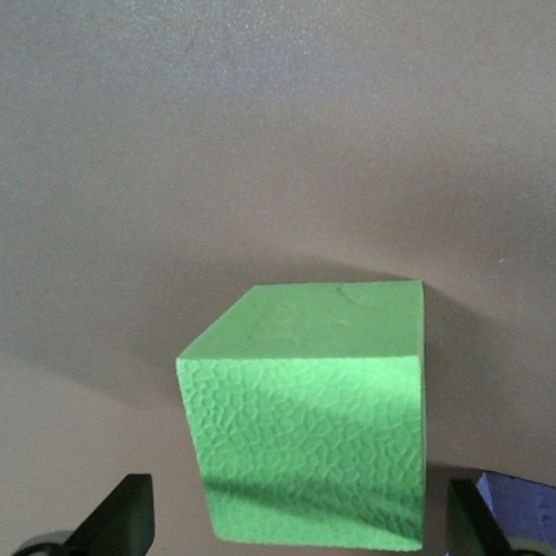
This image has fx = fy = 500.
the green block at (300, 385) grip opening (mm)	60
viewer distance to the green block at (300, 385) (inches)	5
